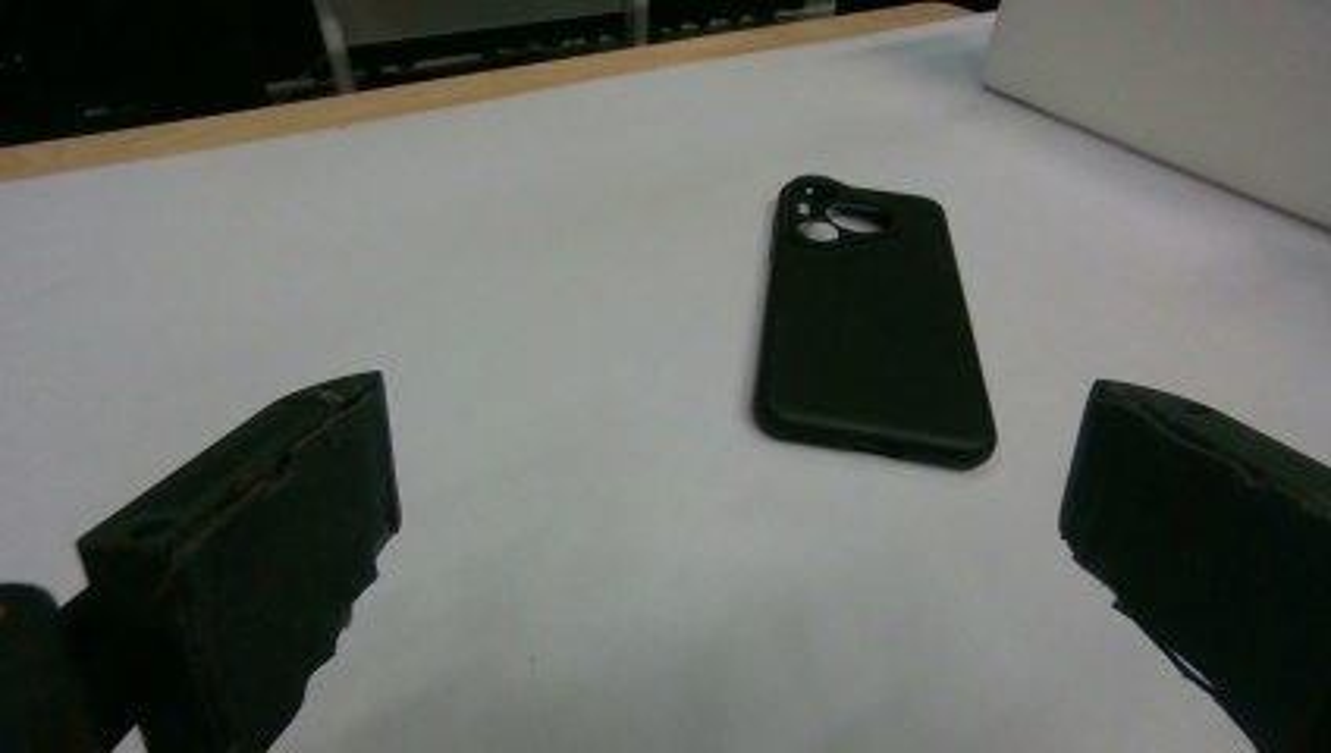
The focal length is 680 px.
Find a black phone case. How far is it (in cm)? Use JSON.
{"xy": [871, 321], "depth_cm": 25.2}
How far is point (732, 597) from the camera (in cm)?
18.0
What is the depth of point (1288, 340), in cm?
27.3
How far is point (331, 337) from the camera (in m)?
0.245
